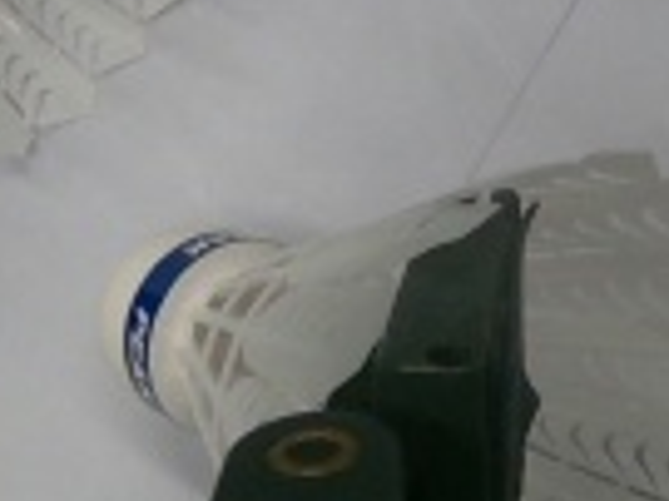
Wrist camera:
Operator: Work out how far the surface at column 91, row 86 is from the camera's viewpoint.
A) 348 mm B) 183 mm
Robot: B) 183 mm
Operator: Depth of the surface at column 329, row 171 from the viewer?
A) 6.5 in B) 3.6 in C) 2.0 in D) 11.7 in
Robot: A) 6.5 in
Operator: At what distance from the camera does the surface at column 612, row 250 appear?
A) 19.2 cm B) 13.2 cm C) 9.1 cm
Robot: B) 13.2 cm
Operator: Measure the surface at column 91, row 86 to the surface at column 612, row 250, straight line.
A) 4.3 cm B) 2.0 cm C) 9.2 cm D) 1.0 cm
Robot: C) 9.2 cm
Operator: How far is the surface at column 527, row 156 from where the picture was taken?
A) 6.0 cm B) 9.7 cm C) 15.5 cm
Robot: C) 15.5 cm
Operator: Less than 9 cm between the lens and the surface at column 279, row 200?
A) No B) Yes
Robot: A) No
